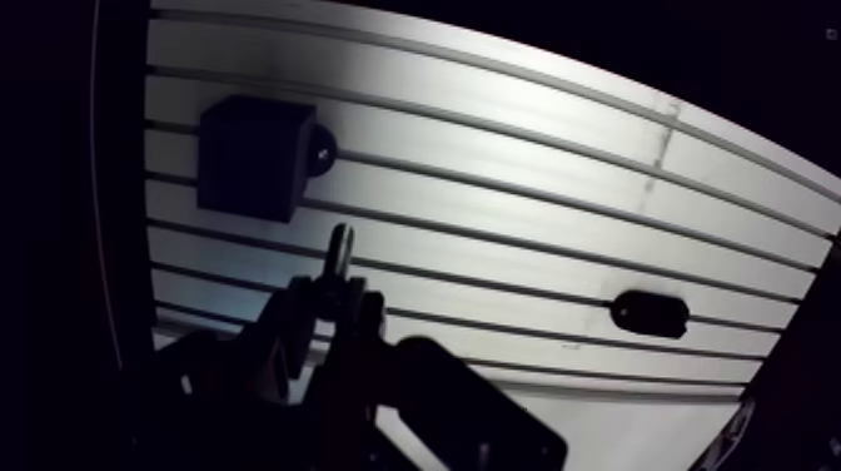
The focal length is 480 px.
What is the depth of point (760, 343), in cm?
52.4
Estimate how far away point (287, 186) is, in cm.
33.2
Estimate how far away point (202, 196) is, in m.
0.33
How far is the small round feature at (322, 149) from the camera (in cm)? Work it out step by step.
Physical span: about 4.0 cm
Edges: (320, 174), (324, 126)
Apparent span = sqrt((324 - 320)^2 + (174 - 126)^2) = 48 px
Depth = focal length * physical span / apparent span = 480 * 4.0 / 48 = 40.0 cm
